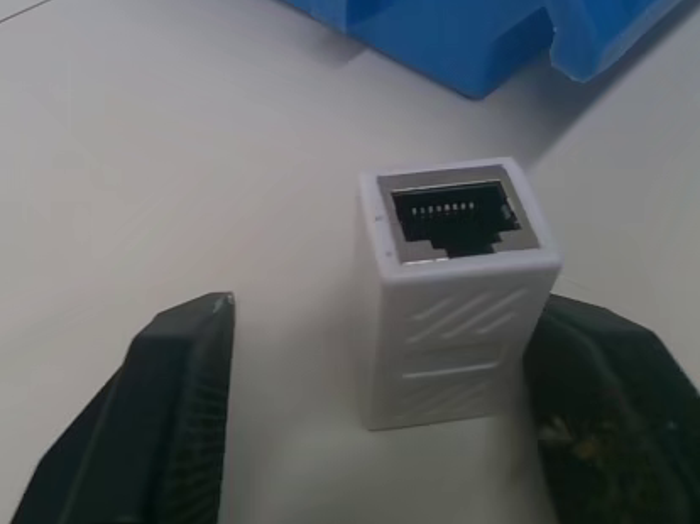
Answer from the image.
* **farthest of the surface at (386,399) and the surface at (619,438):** the surface at (386,399)
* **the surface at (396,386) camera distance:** 3.6 inches
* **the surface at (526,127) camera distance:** 6.0 inches
